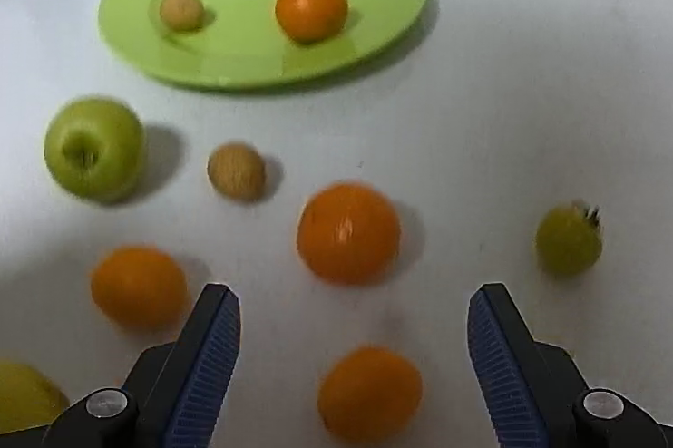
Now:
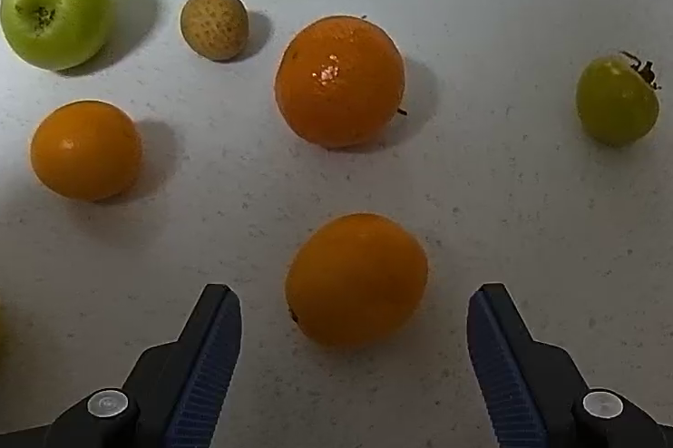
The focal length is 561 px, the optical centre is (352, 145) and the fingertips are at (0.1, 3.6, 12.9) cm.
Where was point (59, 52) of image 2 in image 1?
[99, 190]
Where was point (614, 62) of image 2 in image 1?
[568, 213]
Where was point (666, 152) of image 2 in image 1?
[610, 276]
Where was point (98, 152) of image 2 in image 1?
[152, 290]
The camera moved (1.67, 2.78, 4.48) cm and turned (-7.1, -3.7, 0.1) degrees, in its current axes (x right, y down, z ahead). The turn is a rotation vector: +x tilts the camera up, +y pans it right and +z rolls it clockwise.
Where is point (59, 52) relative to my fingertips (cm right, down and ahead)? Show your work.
Same point in image 1: (99, 190)
Lens distortion: too large to triangulate
Estimated depth ≈ 19.5 cm
Right of the camera ≈ -11.4 cm
Down from the camera ≈ -3.6 cm
From the fingertips = (right, down, depth) - fingertips = (-11.4, -3.6, 19.5) - (0.1, 3.6, 12.9) = (-11.5, -7.2, 6.6) cm
Between the fingers? no
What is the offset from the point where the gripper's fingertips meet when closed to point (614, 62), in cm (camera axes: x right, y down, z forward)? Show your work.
Same point in image 1: (568, 213)
Lens distortion: too large to triangulate
Estimated depth ≈ 16.9 cm
Right of the camera ≈ 8.6 cm
Down from the camera ≈ -2.7 cm
From the fingertips = (right, down, depth) - fingertips = (8.6, -2.7, 16.9) - (0.1, 3.6, 12.9) = (8.5, -6.3, 4.0) cm
Between the fingers? no
